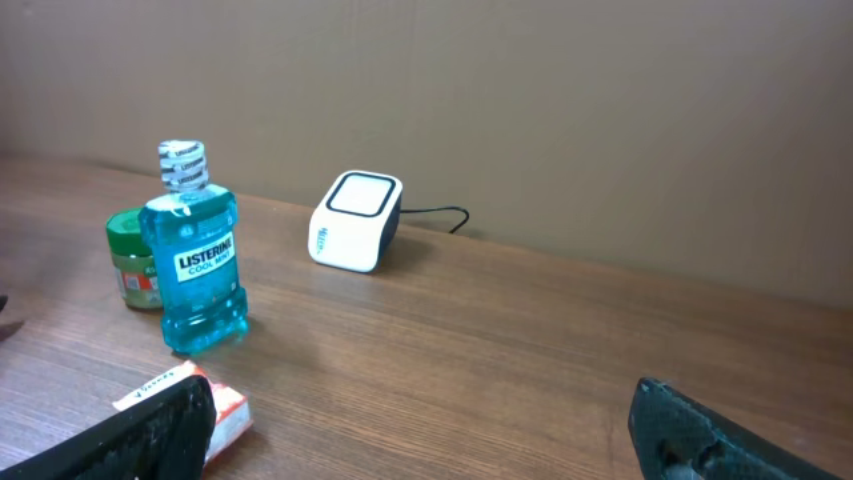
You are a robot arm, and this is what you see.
<question>Within the frame, could more equal-width items be lined up side by side to the right of the green-lidded jar than to its left?</question>
<answer>yes</answer>
<question>If this image were rotated 180 degrees, which side of the green-lidded jar would the gripper be on, right or left?</question>
<answer>left</answer>
<question>Does the bottle seen at <188, 219> appear somewhere other than right of the photo's centre?</question>
<answer>yes</answer>
